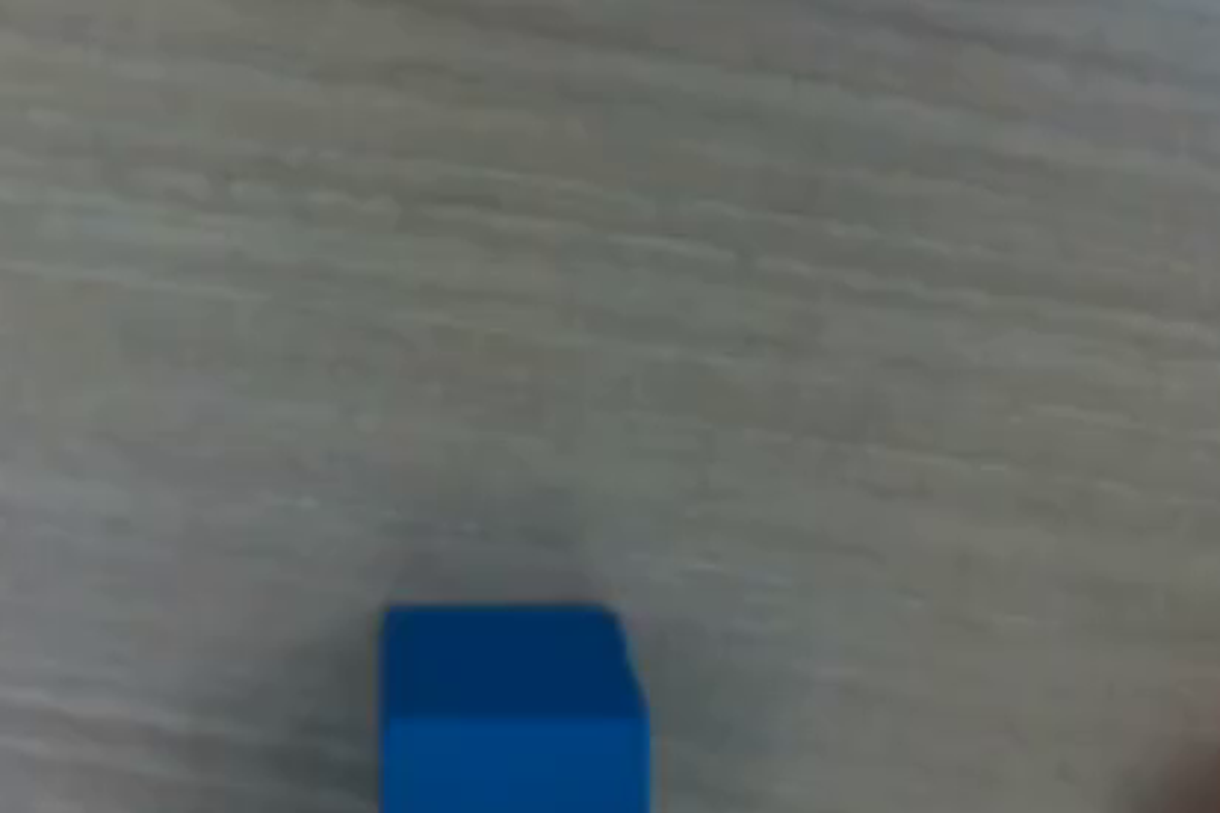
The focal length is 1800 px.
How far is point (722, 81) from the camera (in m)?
0.181
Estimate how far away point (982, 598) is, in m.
0.194
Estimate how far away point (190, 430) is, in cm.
18.8
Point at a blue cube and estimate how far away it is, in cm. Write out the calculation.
Position in the image: (515, 713)
Edge pixels: (382, 774), (648, 774)
Span in the image = 648 - 382 = 266 px
Real span ~ 2.5 cm
Depth = focal length * real span / span in the image = 1800 * 2.5 / 266 = 16.9 cm
